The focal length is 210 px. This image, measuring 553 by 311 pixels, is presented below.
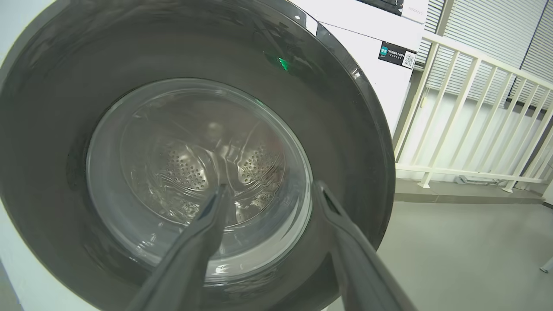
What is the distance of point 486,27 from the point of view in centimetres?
114.3

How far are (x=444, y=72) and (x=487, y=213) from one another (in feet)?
3.336

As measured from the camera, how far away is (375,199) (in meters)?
0.233

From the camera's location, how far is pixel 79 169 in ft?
0.764

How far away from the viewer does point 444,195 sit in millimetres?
1370

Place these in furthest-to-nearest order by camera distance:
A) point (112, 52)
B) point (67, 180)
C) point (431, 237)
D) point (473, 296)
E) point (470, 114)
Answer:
point (470, 114) → point (431, 237) → point (473, 296) → point (67, 180) → point (112, 52)

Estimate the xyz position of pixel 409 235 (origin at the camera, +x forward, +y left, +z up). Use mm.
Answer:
(1040, -666, -422)

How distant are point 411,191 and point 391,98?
1.320m

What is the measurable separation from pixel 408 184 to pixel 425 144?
11.34 inches

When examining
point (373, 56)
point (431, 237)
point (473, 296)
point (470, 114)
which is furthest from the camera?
point (470, 114)

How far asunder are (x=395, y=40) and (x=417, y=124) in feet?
4.046

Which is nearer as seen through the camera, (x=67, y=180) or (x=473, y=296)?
(x=67, y=180)

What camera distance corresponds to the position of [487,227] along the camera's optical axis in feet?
3.961

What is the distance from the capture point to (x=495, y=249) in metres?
1.027

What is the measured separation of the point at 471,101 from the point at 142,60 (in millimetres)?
1768

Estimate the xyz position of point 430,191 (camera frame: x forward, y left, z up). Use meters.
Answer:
(1.378, -1.028, -0.272)

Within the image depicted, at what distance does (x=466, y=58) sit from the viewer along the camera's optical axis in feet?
3.922

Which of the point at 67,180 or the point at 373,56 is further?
the point at 373,56

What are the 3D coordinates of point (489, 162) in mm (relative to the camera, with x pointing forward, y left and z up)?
(1511, -1594, -84)

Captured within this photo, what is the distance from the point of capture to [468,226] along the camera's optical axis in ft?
3.931

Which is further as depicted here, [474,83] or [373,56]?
[474,83]

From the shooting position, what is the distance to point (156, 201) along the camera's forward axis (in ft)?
0.988

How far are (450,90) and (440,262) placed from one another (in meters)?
0.998
